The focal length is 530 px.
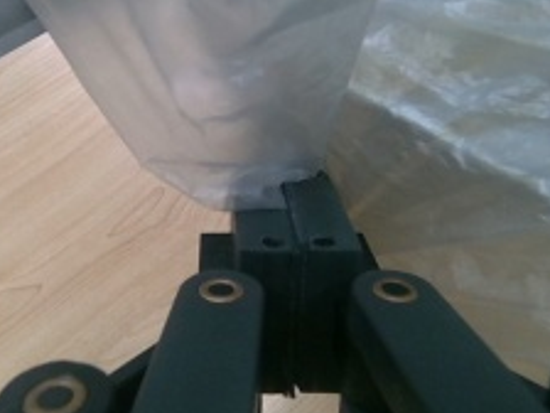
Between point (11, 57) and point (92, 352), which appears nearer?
point (92, 352)

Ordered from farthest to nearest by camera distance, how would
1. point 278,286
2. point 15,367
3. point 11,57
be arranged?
1. point 11,57
2. point 15,367
3. point 278,286

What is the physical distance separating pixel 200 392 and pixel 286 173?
0.203 feet

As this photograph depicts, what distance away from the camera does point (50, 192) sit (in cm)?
26.7

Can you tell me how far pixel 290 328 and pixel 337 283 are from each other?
10mm

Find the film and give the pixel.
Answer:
(214, 40)

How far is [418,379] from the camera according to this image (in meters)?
0.059

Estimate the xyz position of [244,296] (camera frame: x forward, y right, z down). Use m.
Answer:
(0.072, -0.004, 0.012)

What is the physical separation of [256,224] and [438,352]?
0.125 ft

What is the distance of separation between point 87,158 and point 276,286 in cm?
22.6

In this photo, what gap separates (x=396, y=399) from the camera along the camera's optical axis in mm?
62

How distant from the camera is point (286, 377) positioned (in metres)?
0.087

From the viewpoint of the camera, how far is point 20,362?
21.1 cm

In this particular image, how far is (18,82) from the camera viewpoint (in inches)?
12.99

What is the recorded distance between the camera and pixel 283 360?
0.086 metres

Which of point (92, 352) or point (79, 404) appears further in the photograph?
point (92, 352)

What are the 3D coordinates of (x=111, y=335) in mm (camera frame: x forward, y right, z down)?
(217, -68, 53)

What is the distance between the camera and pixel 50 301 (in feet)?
0.747
